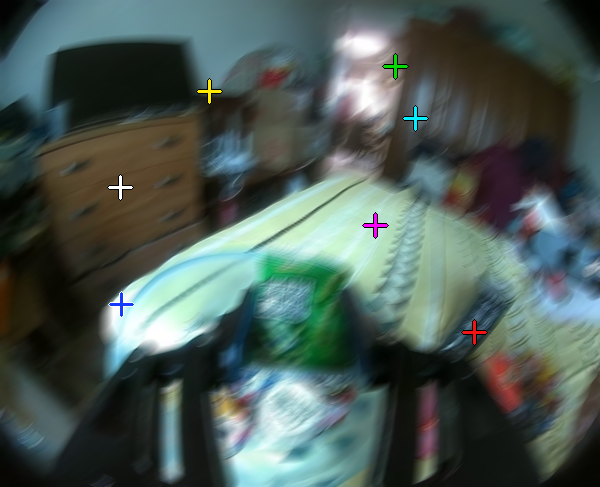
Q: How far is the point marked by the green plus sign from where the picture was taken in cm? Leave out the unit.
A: 329.1
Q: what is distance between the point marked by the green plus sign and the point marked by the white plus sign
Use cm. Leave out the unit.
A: 488.1
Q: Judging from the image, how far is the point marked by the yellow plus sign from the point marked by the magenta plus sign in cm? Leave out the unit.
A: 132.7
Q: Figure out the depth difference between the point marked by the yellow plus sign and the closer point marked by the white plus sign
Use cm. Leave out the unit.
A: 51.2
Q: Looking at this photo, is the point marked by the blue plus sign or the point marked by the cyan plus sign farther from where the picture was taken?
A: point marked by the cyan plus sign
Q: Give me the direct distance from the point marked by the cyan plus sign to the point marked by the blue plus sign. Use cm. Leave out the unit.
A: 230.1
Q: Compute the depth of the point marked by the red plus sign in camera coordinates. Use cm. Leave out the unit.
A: 31.1
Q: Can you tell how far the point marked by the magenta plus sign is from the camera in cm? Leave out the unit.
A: 80.0
